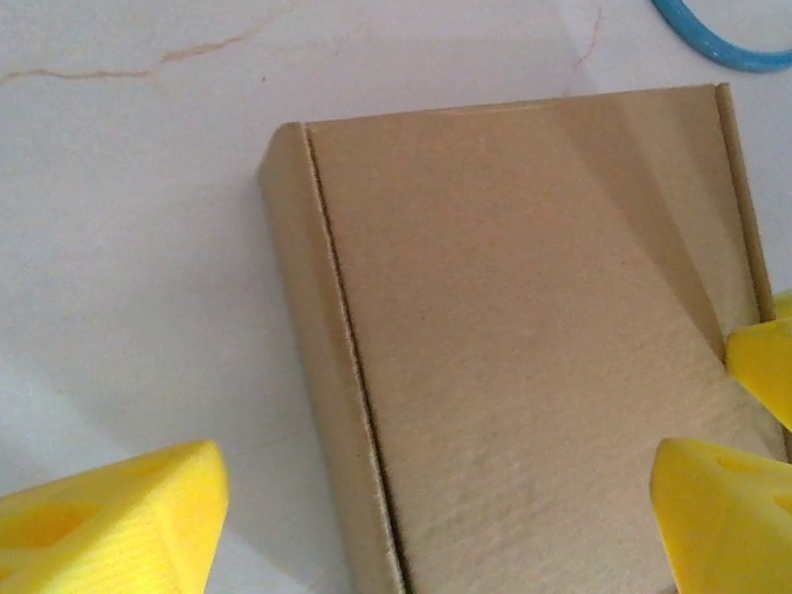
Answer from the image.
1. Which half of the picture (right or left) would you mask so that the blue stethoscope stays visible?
Left
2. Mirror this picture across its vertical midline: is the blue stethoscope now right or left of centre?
Left
